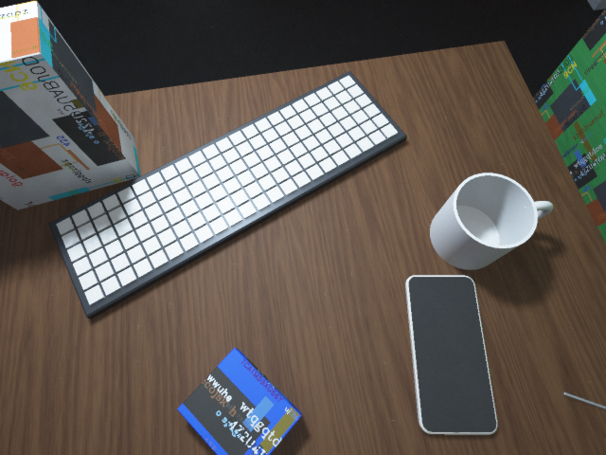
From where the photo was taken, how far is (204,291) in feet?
1.41

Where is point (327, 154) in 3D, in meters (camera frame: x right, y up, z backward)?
(0.030, 0.091, -0.475)

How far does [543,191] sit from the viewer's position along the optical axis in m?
0.47

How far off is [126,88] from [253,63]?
19.78 inches

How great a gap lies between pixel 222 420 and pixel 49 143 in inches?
12.76

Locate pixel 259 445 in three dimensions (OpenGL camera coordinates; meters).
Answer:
(-0.039, -0.199, -0.346)

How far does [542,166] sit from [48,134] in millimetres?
570

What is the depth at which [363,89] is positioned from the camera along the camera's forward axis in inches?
20.34

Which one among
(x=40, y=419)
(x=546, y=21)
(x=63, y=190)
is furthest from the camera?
(x=546, y=21)

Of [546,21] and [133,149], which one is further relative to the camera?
[546,21]

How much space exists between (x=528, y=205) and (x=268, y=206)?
0.918ft

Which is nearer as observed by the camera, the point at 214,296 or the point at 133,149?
the point at 214,296

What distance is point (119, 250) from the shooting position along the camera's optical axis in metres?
0.43

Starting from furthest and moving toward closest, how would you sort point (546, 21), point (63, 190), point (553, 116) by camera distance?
1. point (546, 21)
2. point (553, 116)
3. point (63, 190)

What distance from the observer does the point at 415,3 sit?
5.353ft

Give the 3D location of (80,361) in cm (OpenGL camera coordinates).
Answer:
(-23.7, -14.2, -40.2)

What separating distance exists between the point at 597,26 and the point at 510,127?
0.25m

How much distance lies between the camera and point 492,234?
1.470 ft

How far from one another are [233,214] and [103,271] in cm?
15.6

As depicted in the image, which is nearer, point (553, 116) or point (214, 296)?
point (214, 296)

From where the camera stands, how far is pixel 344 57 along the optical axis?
4.990ft

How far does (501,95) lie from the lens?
529 mm

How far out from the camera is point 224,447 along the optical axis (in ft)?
1.13
